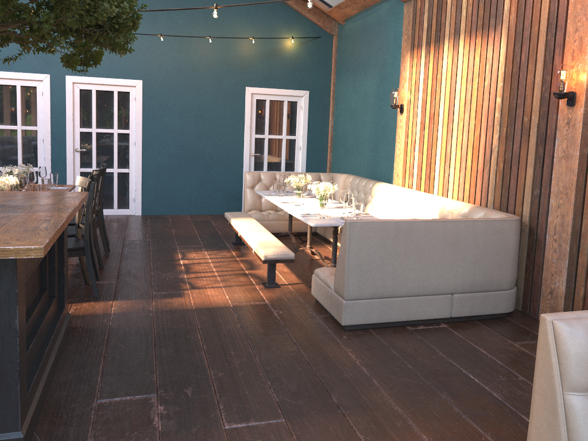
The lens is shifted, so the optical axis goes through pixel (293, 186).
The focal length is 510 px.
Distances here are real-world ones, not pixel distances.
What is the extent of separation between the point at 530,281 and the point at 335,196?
3.87m

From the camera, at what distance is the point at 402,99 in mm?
6588

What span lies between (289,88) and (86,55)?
18.1 feet

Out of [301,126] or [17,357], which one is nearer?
[17,357]

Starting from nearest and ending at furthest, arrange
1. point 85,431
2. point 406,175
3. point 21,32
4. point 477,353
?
point 85,431, point 21,32, point 477,353, point 406,175

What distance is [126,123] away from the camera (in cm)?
828

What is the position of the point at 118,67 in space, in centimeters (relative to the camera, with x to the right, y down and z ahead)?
(-279, -189, 809)

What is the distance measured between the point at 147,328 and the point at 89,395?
971mm

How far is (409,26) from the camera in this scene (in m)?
6.44

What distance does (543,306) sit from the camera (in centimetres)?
425

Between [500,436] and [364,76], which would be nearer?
[500,436]

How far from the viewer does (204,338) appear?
12.0ft

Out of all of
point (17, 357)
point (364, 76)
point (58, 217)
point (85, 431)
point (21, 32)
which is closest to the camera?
point (17, 357)

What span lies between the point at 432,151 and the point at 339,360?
3.21 m

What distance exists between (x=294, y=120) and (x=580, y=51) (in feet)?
18.4

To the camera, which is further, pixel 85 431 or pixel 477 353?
pixel 477 353

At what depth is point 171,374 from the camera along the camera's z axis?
3110mm

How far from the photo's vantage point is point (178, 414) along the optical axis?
2689 mm

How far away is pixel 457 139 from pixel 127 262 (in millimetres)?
3819

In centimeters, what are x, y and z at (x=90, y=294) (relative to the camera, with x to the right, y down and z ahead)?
(-180, 96, 450)

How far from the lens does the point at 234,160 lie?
28.8ft

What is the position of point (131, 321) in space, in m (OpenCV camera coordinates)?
(-1.26, 1.04, 3.92)

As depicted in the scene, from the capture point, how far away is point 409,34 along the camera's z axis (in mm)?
6444
